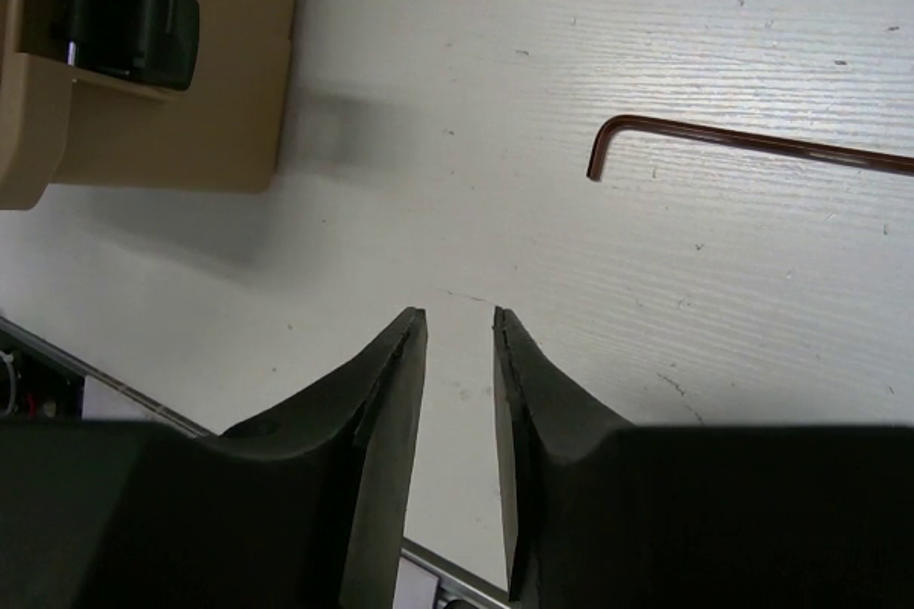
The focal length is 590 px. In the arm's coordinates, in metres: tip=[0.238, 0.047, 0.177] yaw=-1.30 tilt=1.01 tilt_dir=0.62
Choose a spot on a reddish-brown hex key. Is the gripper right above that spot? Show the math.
Reddish-brown hex key: pixel (801, 148)
Spot straight below the gripper: (631, 298)
Error right in the picture ≈ 0.076 m
Error up in the picture ≈ 0.067 m
Picture right, in the arm's axes = (cos(yaw), sin(yaw)) = (cos(-1.30), sin(-1.30)) = (0.267, -0.964)
Picture up, in the arm's axes = (-sin(yaw), cos(yaw)) = (0.964, 0.267)
Move = error right × picture right + error up × picture up = 0.076 × (0.267, -0.964) + 0.067 × (0.964, 0.267) = (0.085, -0.055) m
Goal = tip + move = (0.238, 0.047) + (0.085, -0.055) = (0.323, -0.008) m
Distance to move = √(0.085² + (-0.055)²) = 0.101 m
Lined up (within 0.02 m)? 0.101 ≥ 0.02, so no
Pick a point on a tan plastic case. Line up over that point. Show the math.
Tan plastic case: pixel (76, 126)
Spot straight below the gripper: (631, 298)
Error right in the picture ≈ -0.227 m
Error up in the picture ≈ 0.081 m
Picture right, in the arm's axes = (cos(yaw), sin(yaw)) = (cos(-1.30), sin(-1.30)) = (0.267, -0.964)
Picture up, in the arm's axes = (-sin(yaw), cos(yaw)) = (0.964, 0.267)
Move = error right × picture right + error up × picture up = -0.227 × (0.267, -0.964) + 0.081 × (0.964, 0.267) = (0.017, 0.240) m
Goal = tip + move = (0.238, 0.047) + (0.017, 0.240) = (0.255, 0.287) m
Distance to move = √(0.017² + 0.240²) = 0.241 m
Already lined up (within 0.02 m)? 0.241 ≥ 0.02, so no
